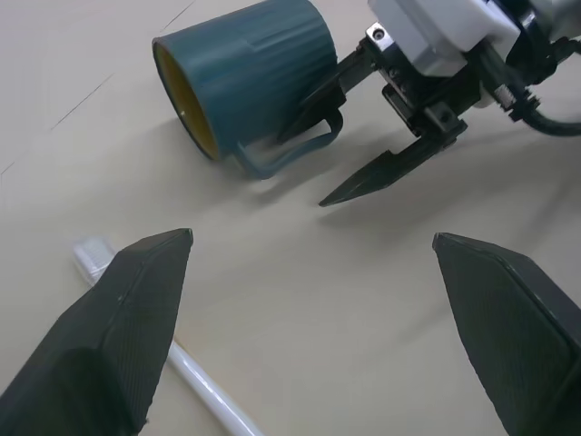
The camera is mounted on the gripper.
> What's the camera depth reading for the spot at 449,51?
around 13.9 cm
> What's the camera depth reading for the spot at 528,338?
around 6.4 cm
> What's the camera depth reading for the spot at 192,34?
around 20.4 cm
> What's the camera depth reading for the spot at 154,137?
around 25.7 cm
